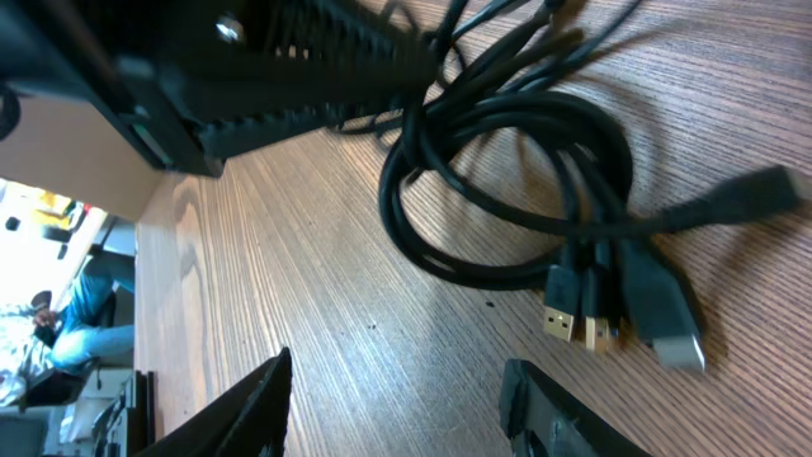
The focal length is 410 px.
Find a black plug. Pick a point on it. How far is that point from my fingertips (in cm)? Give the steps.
Where the fingertips would meet: at (401, 378), depth ≈ 9.5 cm
Black plug: at (657, 291), depth ≈ 13.9 cm
Forward = object depth - fingertip depth = 13.9 - 9.5 = 4.4 cm
Right of the fingertips ≈ 8.7 cm
Down from the fingertips ≈ -1.3 cm
Total distance = √(forward² + right² + down²) = √(4.4² + 8.7² + (-1.3)²) = 9.8 cm
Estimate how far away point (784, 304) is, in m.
0.126
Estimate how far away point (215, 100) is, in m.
0.111
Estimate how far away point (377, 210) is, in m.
0.279
